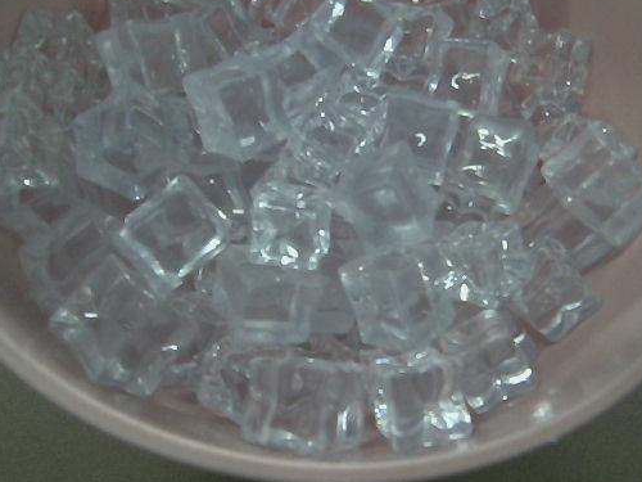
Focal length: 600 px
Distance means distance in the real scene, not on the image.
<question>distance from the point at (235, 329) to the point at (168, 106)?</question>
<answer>7.0 centimetres</answer>
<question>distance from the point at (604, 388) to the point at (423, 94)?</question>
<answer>11.2 centimetres</answer>
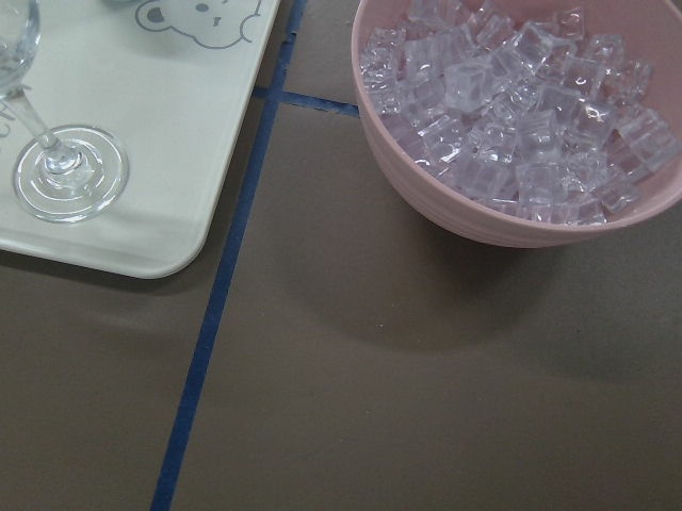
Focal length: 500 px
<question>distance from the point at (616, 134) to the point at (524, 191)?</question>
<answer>7.4 centimetres</answer>
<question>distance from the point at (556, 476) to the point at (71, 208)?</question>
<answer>33.3 centimetres</answer>
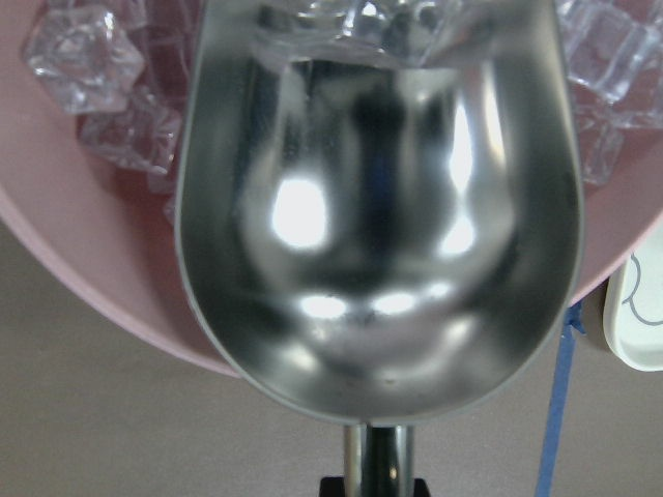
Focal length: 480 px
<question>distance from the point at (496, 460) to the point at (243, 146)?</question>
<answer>22.9 centimetres</answer>
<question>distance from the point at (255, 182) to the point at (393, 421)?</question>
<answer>7.4 centimetres</answer>
